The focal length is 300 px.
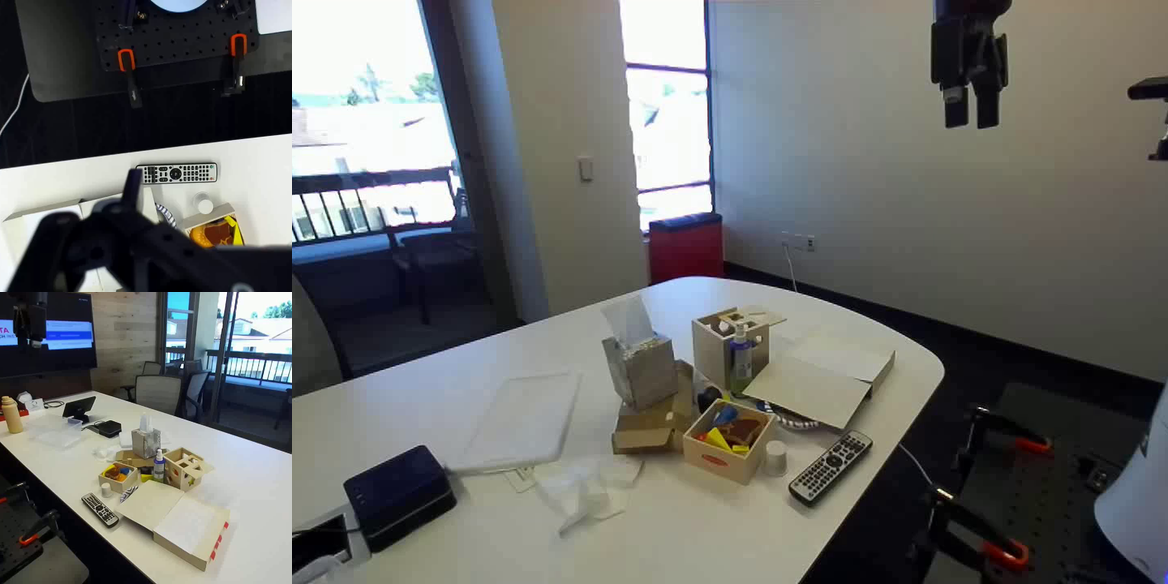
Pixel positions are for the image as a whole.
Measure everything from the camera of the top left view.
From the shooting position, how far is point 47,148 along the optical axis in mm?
1472

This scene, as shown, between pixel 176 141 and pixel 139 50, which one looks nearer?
pixel 139 50

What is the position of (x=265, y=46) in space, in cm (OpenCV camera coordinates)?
(28.2, -23.3, 68.4)

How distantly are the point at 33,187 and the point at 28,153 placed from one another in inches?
30.84

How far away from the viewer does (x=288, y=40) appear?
0.681m

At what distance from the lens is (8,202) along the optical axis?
75.3 centimetres

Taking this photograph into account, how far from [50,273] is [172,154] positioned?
66.3 centimetres

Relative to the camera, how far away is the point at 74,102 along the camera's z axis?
4.738 ft

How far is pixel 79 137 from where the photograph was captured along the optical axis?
146.3cm

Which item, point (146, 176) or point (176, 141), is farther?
point (176, 141)

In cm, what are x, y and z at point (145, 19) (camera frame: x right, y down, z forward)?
(-0.1, -28.2, 66.8)

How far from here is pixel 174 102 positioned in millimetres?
1434

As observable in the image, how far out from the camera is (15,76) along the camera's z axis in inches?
56.54

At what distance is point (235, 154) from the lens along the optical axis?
0.738 metres

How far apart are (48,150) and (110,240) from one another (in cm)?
144.3

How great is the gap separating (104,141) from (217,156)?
82.0 centimetres
